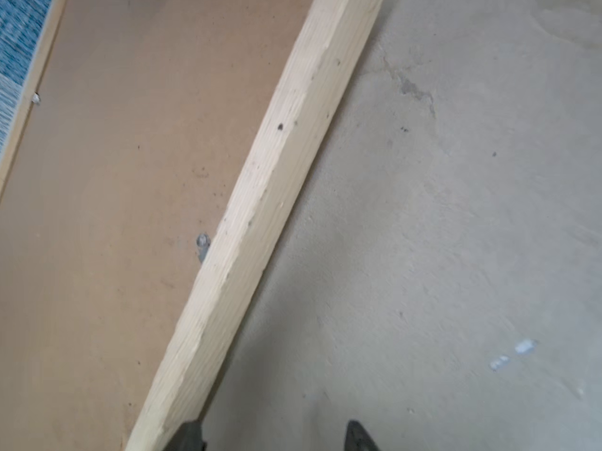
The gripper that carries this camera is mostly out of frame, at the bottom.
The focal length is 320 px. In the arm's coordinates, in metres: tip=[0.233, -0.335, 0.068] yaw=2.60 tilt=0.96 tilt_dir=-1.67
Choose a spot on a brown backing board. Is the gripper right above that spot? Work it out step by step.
Brown backing board: at (168, 60)
Where the gripper would land: (333, 424)
Offset right in the picture: about -0.068 m
Offset up in the picture: about 0.191 m
Picture right, in the arm's axes = (cos(yaw), sin(yaw)) = (cos(2.60), sin(2.60)) = (-0.857, 0.516)
Picture up, in the arm's axes = (-sin(yaw), cos(yaw)) = (-0.516, -0.857)
Move = offset right * picture right + offset up * picture up = -0.068 * (-0.857, 0.516) + 0.191 * (-0.516, -0.857) = (-0.040, -0.199) m
Goal = tip + move = (0.233, -0.335) + (-0.040, -0.199) = (0.193, -0.534) m
Length of the move = sqrt((-0.040)^2 + (-0.199)^2) = 0.203 m
Lined up (within 0.02 m)? 0.203 >= 0.02, so no
